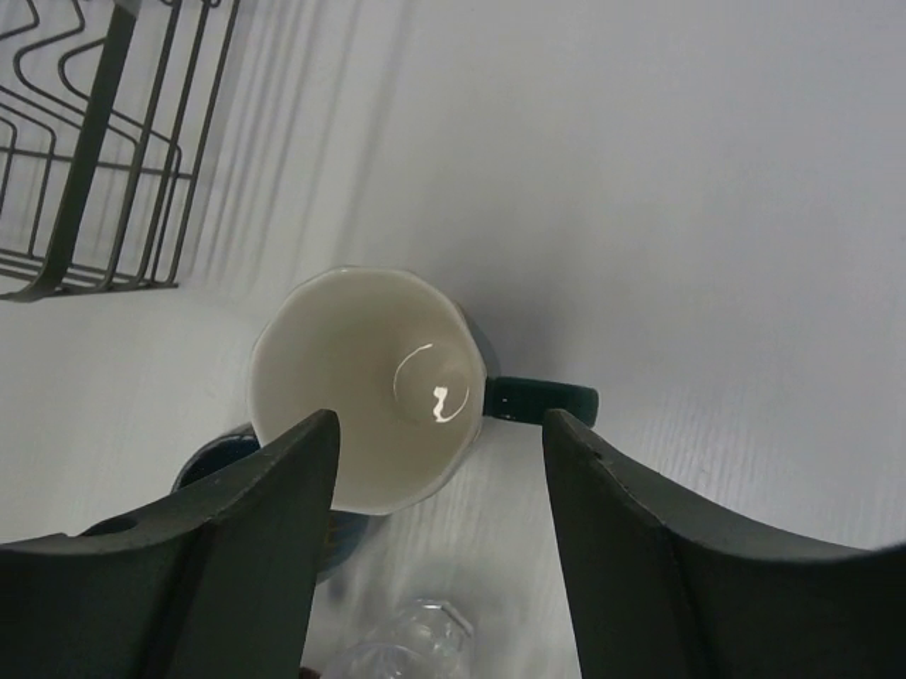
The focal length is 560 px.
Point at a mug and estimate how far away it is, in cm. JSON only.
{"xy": [370, 345], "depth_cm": 25.3}
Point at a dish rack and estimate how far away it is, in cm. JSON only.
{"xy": [146, 135], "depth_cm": 28.0}
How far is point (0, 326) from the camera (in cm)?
35.4
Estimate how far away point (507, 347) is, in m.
0.287
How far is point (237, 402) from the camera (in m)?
0.316
